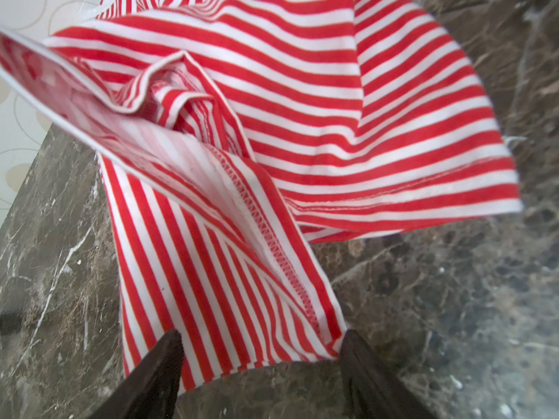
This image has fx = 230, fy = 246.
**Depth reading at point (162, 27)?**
The camera is 4 inches from point (162, 27).

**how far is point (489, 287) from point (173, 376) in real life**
5 inches or so.

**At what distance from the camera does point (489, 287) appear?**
4 inches.

